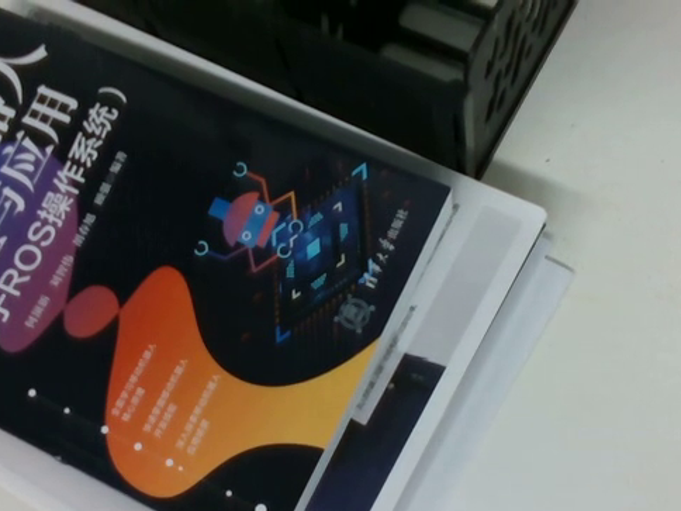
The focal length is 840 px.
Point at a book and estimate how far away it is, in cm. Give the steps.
Location: (161, 282)
Edge pixels: (52, 455), (232, 103)
Size in pixels = √((232 − 52)² + (455 − 103)²) = 395 px
Real size ≈ 17.7 cm
Depth = focal length × real size / size in pixels = 840 × 17.7 / 395 = 37.6 cm
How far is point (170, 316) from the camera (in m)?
0.369
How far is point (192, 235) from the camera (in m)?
0.377
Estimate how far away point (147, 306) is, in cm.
37.2
